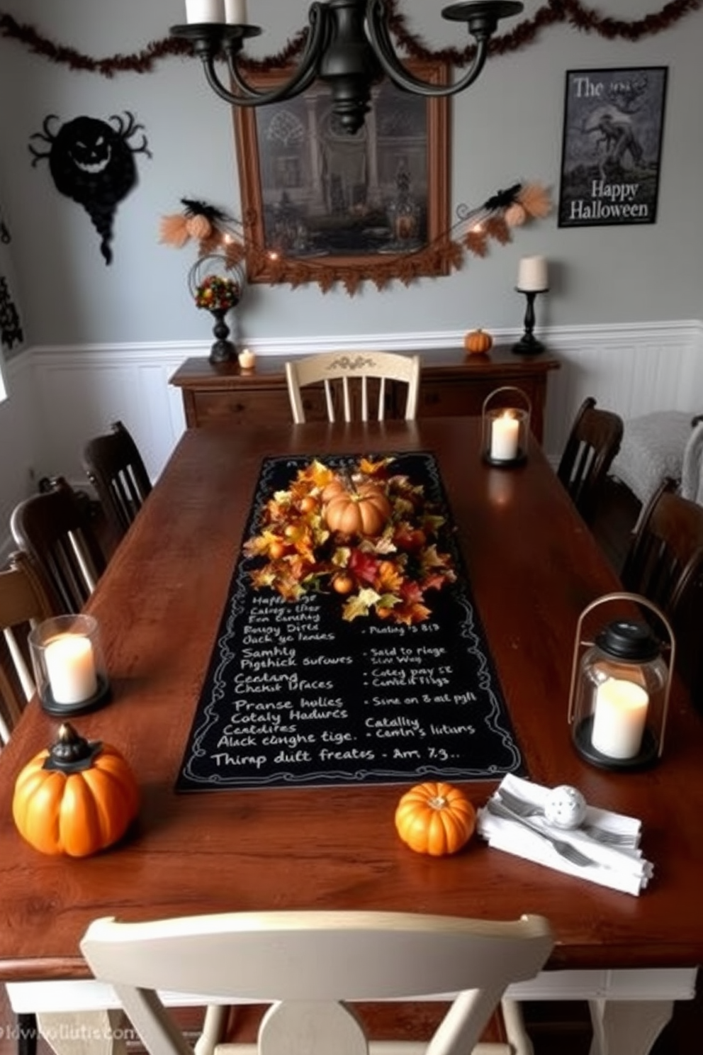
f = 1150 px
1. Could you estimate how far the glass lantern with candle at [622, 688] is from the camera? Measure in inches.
~52.5 in
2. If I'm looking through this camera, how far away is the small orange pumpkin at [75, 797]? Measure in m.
~1.213 m
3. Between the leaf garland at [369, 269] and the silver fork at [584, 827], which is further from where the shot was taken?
the leaf garland
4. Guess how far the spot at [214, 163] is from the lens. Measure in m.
~3.517 m
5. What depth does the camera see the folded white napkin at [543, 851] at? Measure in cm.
~120.8 cm
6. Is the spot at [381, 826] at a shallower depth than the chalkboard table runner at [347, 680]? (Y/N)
Y
